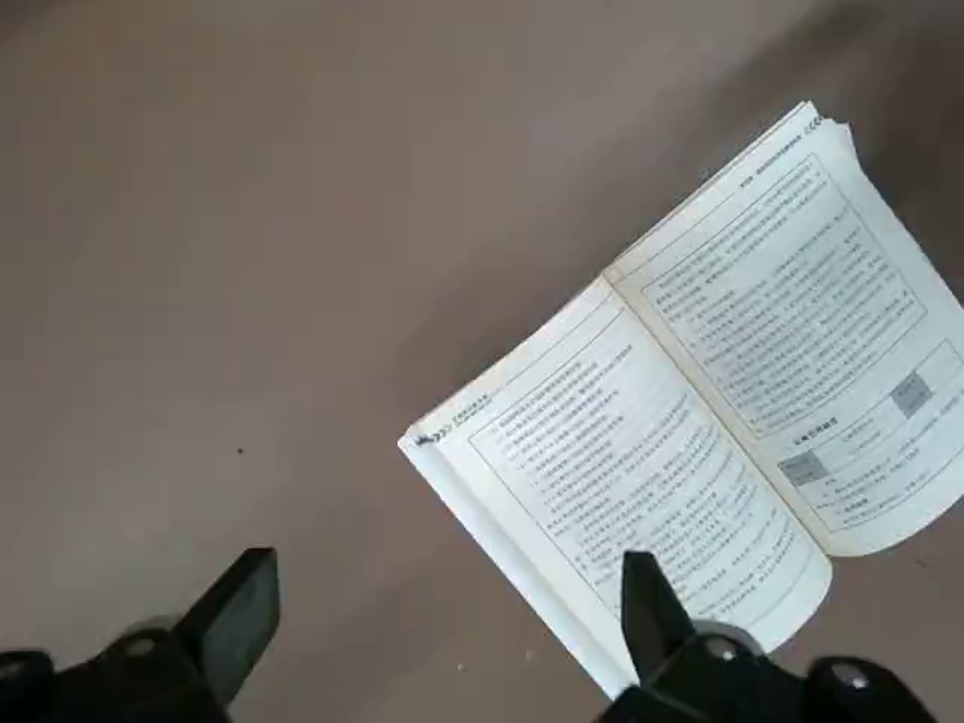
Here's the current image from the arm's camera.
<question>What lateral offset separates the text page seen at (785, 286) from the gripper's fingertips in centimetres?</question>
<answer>Around 18.0 centimeters right.</answer>
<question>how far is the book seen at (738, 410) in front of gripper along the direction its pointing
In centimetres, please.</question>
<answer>About 20.1 centimeters.</answer>
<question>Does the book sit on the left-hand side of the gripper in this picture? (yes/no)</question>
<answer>no</answer>
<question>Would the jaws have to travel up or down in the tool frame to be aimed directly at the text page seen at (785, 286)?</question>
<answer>You'd move up.</answer>
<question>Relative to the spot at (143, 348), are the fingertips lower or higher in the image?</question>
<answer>The fingertips are lower in the image.</answer>
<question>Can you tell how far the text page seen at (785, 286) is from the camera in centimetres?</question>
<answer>Close to 33.8 centimeters.</answer>
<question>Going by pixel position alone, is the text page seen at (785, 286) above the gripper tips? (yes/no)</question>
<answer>Yes.</answer>
